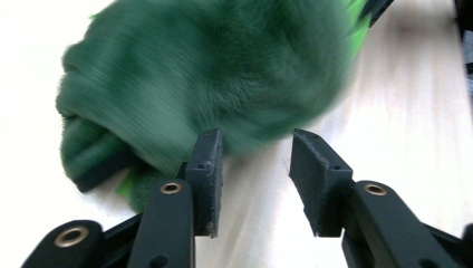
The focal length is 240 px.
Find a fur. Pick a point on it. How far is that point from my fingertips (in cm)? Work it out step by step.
Where the fingertips would meet: at (257, 150), depth: about 11.4 cm
Fur: at (213, 73), depth: about 12.6 cm
Forward = object depth - fingertip depth = 12.6 - 11.4 = 1.2 cm
Right of the fingertips: about -2.2 cm
Down from the fingertips: about -3.9 cm
Total distance = sqrt(forward^2 + right^2 + down^2) = sqrt(1.2^2 + (-2.2)^2 + (-3.9)^2) = 4.6 cm
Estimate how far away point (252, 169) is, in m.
0.158
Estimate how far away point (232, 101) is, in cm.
12.7
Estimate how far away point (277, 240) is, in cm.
13.8
